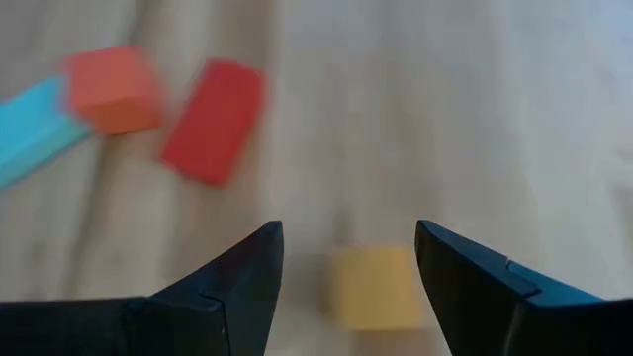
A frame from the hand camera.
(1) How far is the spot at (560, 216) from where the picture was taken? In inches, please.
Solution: 6.2in.
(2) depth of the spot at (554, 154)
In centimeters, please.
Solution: 16.6cm.
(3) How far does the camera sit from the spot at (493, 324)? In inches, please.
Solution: 2.6in.
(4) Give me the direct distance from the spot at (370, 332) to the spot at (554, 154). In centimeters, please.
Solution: 13.1cm.
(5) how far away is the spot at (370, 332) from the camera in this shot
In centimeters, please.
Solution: 14.1cm.
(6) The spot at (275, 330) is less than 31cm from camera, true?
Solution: Yep.
